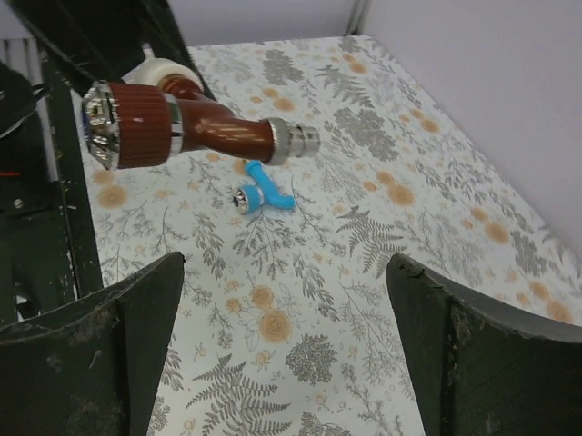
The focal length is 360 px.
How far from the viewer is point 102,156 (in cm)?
15.5

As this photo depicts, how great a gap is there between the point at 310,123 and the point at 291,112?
43 millimetres

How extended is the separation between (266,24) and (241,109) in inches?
12.60

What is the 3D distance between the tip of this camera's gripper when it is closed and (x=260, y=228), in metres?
0.369

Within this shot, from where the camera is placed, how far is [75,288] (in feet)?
1.378

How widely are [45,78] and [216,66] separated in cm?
30.2

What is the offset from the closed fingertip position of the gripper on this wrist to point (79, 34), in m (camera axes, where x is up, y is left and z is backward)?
(0.127, 0.122, -0.059)

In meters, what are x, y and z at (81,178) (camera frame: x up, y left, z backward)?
(0.059, 0.303, -0.514)

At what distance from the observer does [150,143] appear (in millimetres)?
154

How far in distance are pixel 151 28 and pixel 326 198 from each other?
0.375m

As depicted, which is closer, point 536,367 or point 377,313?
point 536,367

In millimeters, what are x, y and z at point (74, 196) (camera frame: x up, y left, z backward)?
(32, 302, -495)

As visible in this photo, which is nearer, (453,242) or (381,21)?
(453,242)

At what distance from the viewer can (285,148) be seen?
0.581 feet

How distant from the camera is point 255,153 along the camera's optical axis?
6.93 inches

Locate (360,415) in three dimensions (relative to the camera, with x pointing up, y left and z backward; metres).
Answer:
(-0.221, -0.080, -0.398)

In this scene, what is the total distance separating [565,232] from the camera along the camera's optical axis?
610 millimetres

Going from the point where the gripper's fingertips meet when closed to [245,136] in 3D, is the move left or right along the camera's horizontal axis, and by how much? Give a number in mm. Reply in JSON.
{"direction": "left", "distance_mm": 19}

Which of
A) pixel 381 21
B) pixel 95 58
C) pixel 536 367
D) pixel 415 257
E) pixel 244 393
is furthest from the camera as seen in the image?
pixel 381 21

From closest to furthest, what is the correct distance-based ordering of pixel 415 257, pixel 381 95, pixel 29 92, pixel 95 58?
pixel 95 58
pixel 29 92
pixel 415 257
pixel 381 95

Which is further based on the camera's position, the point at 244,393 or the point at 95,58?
the point at 244,393

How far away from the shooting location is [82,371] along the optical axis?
3.01 inches

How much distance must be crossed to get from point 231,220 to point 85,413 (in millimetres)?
441

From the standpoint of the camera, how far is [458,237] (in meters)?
0.572

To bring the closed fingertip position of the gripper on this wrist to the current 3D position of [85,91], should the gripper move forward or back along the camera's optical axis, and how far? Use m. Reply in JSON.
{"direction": "forward", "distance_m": 0.077}

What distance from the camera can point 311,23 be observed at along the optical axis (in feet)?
2.902

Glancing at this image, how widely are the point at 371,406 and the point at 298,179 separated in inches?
13.38
